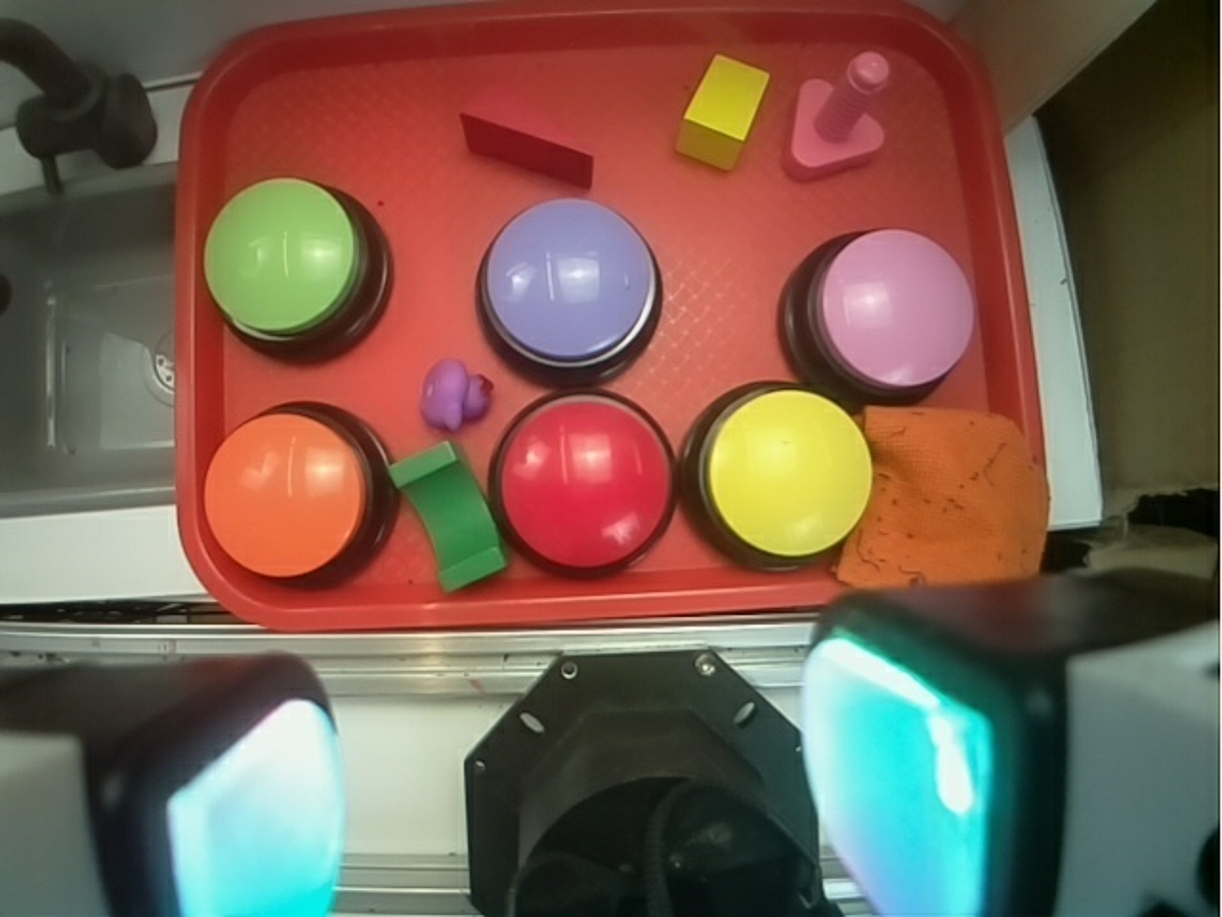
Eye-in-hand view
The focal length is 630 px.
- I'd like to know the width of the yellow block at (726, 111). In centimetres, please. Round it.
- Around 3 cm.
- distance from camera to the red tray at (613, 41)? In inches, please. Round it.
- Around 12 in.
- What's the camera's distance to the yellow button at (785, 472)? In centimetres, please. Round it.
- Around 27 cm.
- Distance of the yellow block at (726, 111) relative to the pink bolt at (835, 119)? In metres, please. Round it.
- Around 0.05 m.
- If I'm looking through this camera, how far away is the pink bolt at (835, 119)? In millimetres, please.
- Around 282 mm.
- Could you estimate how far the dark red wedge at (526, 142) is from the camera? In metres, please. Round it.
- Around 0.29 m.
